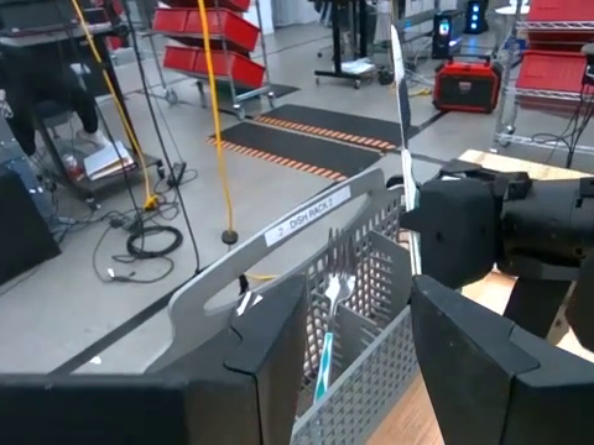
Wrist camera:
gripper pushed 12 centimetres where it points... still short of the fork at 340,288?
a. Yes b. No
a
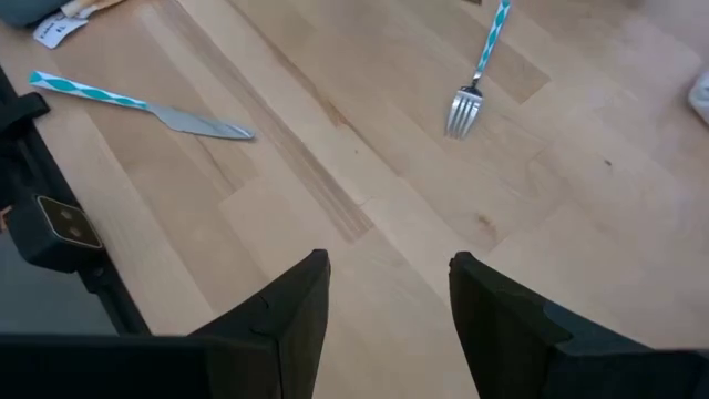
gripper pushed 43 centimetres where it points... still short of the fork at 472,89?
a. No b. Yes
a
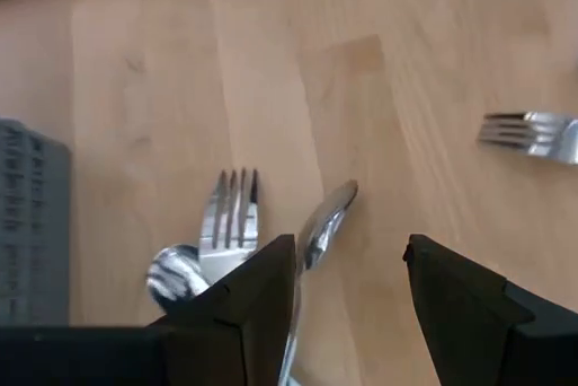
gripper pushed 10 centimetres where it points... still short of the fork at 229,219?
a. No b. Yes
a
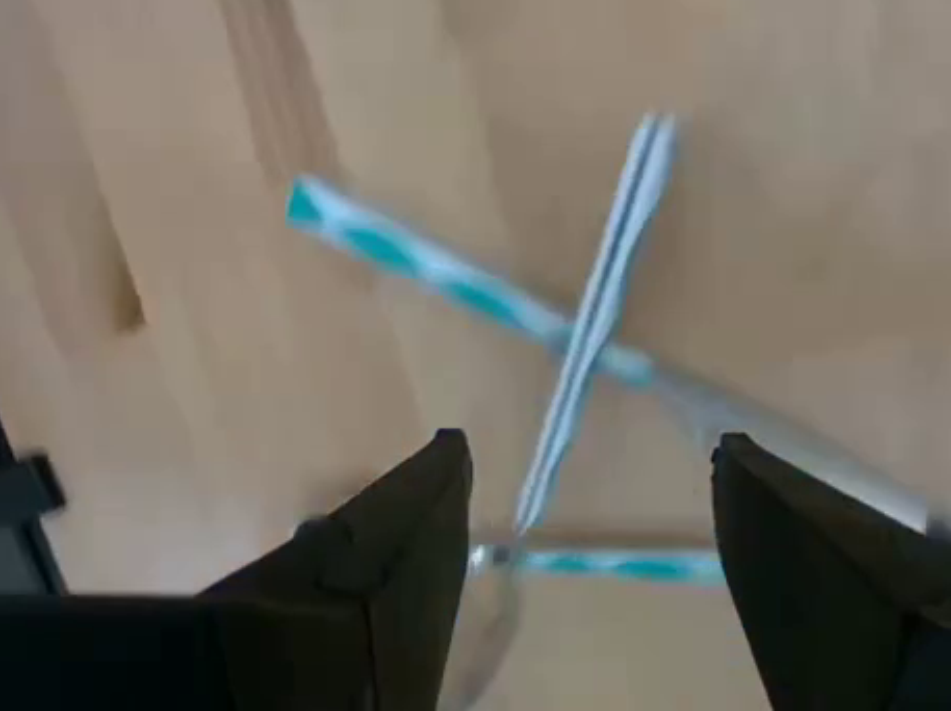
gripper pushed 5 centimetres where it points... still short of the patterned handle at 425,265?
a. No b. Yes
b
